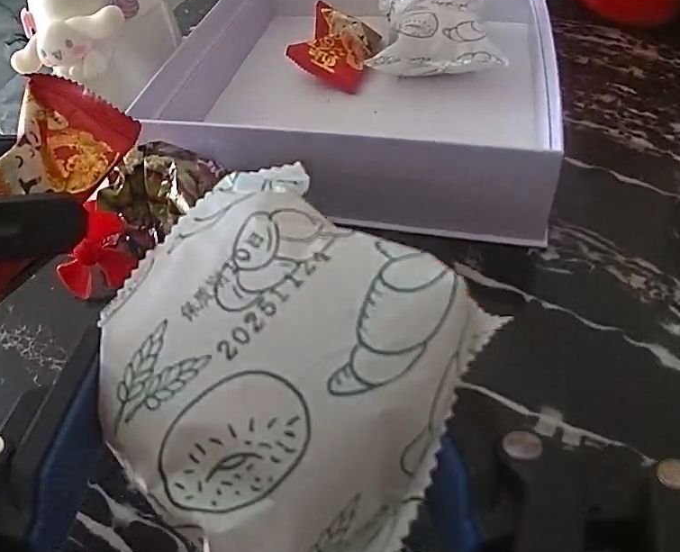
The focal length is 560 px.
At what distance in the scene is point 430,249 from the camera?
0.272 m

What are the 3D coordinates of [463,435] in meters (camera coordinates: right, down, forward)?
(0.021, 0.027, 0.089)

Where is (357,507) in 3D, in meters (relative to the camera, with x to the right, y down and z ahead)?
(0.004, 0.038, 0.085)

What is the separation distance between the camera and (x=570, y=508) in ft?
0.232

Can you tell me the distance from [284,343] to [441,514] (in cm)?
4.0

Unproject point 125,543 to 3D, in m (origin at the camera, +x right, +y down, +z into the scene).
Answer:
(-0.081, 0.112, 0.195)

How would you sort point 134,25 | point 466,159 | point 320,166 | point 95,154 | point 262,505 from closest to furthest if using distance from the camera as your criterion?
point 262,505 → point 95,154 → point 466,159 → point 320,166 → point 134,25

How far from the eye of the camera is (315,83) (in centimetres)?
36.2

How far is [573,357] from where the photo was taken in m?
0.228

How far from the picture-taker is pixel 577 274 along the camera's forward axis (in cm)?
25.2

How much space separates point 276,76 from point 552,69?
0.651 feet

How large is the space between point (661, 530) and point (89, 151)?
17.1 cm

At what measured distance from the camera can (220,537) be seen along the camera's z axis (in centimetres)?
8.1

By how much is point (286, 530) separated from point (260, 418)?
0.063 ft

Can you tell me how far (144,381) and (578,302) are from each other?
0.211m

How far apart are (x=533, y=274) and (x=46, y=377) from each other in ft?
0.795

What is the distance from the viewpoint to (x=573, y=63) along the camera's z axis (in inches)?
13.93

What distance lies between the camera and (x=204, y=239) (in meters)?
0.102

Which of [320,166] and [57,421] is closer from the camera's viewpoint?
[57,421]

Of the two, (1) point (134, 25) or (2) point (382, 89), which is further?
(2) point (382, 89)

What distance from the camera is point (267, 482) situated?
0.082 meters

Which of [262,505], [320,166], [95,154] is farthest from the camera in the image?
[320,166]
